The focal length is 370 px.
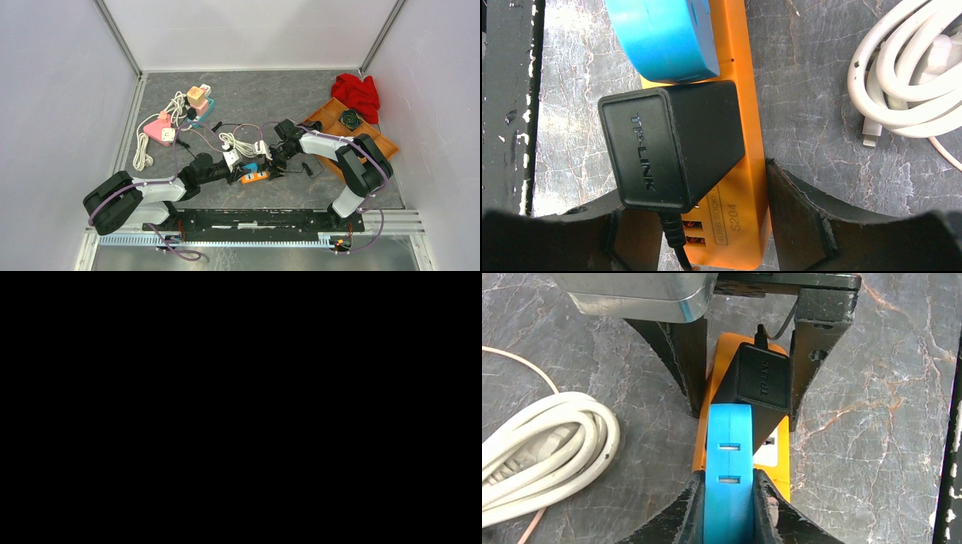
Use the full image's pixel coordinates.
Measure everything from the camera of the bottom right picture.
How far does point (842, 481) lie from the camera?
240 mm

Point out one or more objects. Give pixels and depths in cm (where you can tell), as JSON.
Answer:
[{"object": "blue plug", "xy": [729, 457], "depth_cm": 13.0}, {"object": "strip", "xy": [721, 366]}]

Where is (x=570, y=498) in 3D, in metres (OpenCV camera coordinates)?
(-0.092, 0.055, 0.226)

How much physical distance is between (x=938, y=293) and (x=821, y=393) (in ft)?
0.54

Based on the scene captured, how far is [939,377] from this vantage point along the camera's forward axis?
0.29 meters

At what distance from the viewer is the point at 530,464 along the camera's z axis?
0.21 metres

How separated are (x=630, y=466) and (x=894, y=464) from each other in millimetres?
177

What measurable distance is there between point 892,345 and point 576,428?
0.25 meters

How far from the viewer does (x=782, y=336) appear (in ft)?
0.99

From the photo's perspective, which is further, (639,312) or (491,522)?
(491,522)

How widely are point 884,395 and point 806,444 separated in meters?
0.08

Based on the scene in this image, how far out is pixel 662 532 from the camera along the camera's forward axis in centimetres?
8.5

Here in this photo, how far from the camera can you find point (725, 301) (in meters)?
0.32

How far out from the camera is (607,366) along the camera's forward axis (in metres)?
0.28

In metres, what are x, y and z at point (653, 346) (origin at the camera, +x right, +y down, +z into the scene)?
(-0.035, -0.032, 0.199)

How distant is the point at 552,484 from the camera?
7.94 inches

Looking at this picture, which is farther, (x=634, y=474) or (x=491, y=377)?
(x=491, y=377)

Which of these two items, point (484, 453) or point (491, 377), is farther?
point (491, 377)
